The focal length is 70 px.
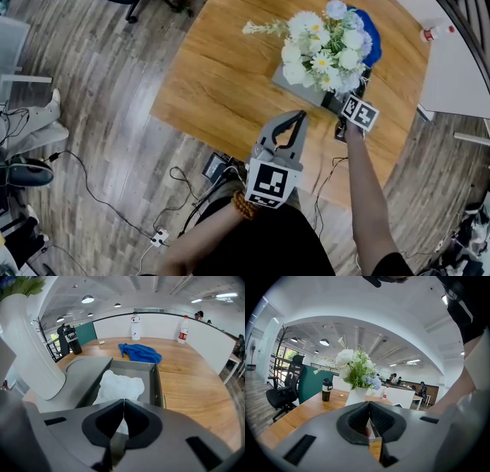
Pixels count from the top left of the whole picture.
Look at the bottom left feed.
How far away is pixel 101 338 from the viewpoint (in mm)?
674

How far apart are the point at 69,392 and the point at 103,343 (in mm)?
480

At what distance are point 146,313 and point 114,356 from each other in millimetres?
472

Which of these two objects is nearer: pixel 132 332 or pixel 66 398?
pixel 66 398

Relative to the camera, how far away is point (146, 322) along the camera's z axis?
43.5 centimetres

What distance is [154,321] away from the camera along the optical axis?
0.409 m

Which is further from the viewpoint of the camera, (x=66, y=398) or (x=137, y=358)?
(x=137, y=358)

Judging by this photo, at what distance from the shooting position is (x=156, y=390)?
143 millimetres

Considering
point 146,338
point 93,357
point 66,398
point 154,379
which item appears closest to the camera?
point 66,398

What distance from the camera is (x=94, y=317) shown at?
517.3cm

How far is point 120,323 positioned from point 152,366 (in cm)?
56.1

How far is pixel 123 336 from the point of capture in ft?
1.941

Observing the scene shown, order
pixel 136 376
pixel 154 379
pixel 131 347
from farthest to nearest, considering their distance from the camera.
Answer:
pixel 131 347
pixel 136 376
pixel 154 379

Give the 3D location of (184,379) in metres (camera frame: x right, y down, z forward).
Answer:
(0.197, 0.023, 0.161)

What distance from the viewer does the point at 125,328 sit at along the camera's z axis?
52.5 centimetres

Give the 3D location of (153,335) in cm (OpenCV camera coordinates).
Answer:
(27.5, -34.2, 48.8)

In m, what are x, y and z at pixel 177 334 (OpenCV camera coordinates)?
(0.472, -0.333, 0.400)

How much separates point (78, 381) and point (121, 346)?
0.279 m

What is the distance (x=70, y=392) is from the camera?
127mm

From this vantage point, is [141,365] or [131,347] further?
[131,347]

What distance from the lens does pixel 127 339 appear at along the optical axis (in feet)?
1.649

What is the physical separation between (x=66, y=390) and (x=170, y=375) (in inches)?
11.88

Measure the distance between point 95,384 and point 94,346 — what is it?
1.493 ft
